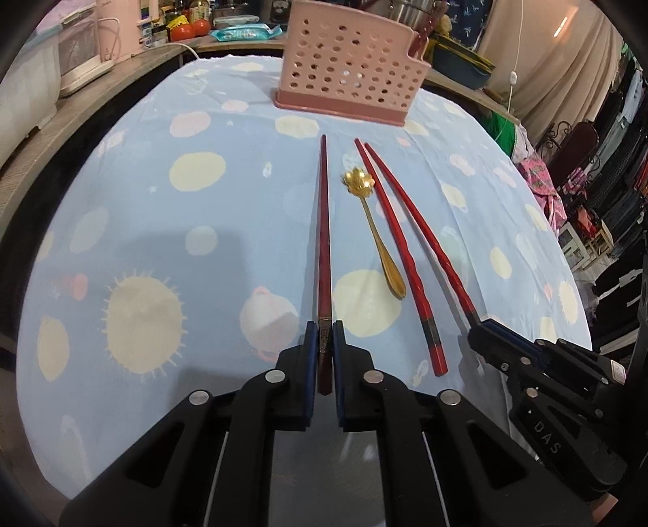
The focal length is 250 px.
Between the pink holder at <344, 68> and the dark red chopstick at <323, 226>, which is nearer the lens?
The dark red chopstick.

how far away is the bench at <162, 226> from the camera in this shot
15.4 cm.

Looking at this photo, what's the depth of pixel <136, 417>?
9.1 cm.

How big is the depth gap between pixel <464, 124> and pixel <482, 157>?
7.6 cm.

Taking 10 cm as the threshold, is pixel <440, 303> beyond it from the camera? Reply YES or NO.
YES.

